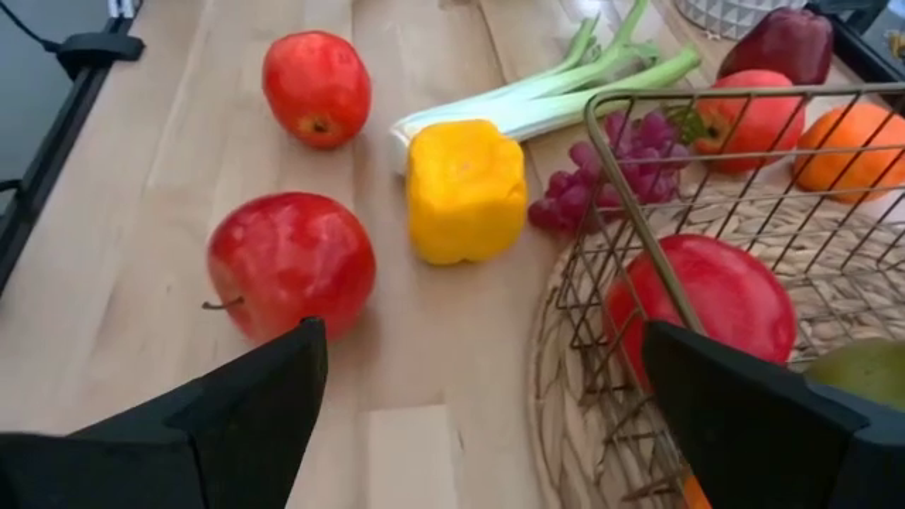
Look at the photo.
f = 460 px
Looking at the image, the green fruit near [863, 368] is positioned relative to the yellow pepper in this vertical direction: down.
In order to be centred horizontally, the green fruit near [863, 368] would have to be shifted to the left.
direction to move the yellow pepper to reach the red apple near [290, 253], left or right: left
